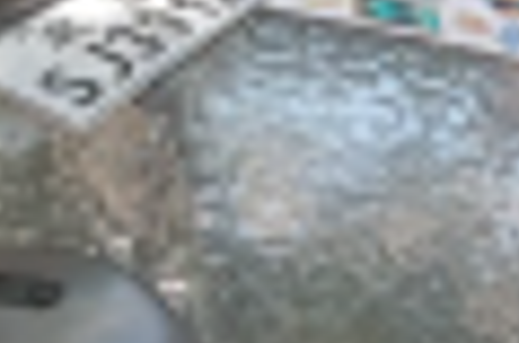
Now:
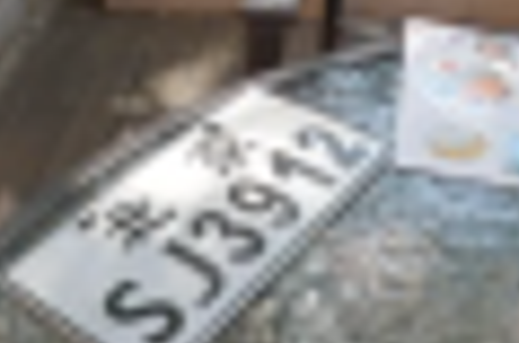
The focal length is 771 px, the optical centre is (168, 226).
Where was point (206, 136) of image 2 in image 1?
out of view
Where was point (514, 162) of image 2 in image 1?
[367, 11]
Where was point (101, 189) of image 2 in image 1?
[34, 13]
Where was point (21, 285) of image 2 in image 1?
out of view
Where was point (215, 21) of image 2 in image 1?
out of view
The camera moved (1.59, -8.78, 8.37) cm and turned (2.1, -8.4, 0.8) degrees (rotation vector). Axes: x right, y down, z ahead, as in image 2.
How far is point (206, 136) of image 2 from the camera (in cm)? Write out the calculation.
In image 1: out of view, so can't triangulate
Estimated depth ~ 37.9 cm
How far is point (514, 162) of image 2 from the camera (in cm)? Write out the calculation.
In image 1: (367, 11)
Lens distortion: too large to triangulate
Estimated depth ~ 35.6 cm
